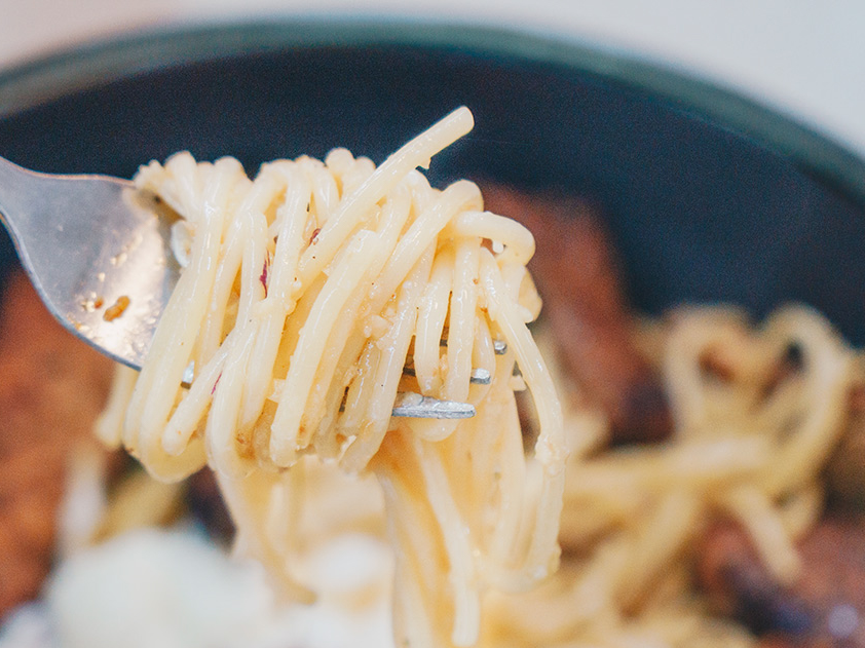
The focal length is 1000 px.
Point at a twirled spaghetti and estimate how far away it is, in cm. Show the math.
Location: (341, 363)
Endpoints: (185, 153), (505, 588)
Span in pixels = √((505 − 185)² + (588 − 153)²) = 540 px
Physical span ≈ 6.3 cm
Distance = focal length × physical span ÷ span in pixels = 1000 × 6.3 ÷ 540 = 11.7 cm
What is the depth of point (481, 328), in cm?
11.5
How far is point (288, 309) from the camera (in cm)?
11.3
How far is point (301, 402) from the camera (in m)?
0.11
